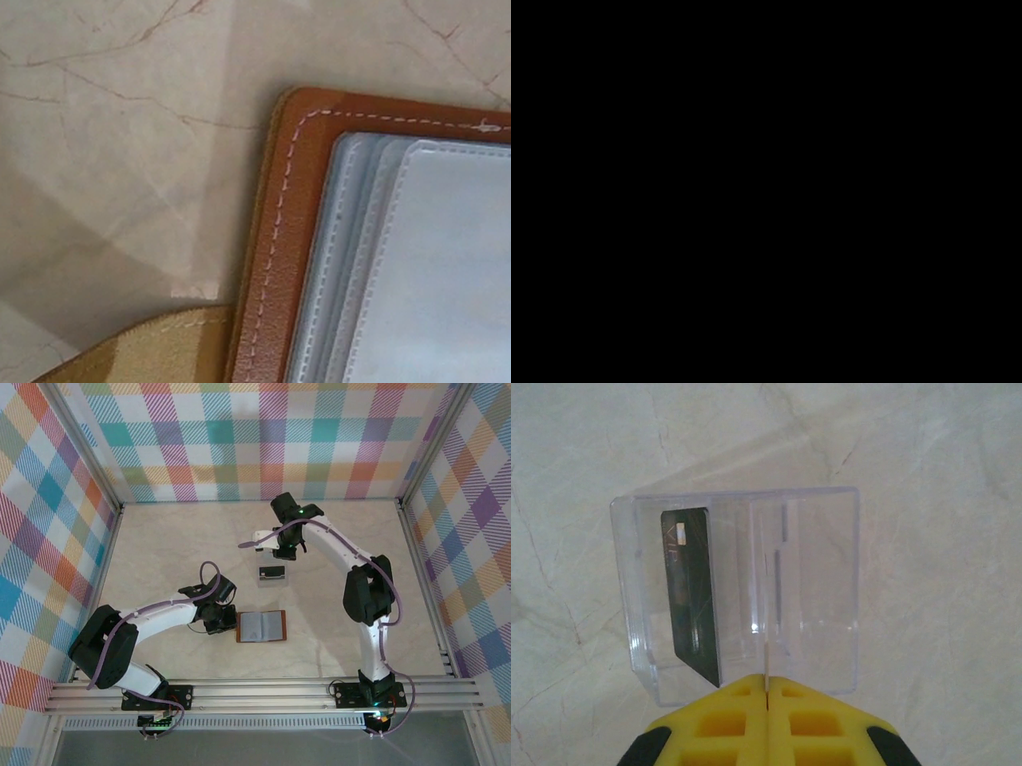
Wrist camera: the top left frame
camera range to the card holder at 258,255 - 10.1 centimeters.
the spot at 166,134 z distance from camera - 9.2 centimeters.
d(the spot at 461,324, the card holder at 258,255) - 4.9 centimeters.
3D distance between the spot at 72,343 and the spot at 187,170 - 3.7 centimeters.
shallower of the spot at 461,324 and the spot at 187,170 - The spot at 187,170.
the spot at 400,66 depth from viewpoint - 10.7 centimeters.
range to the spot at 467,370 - 12.5 centimeters.
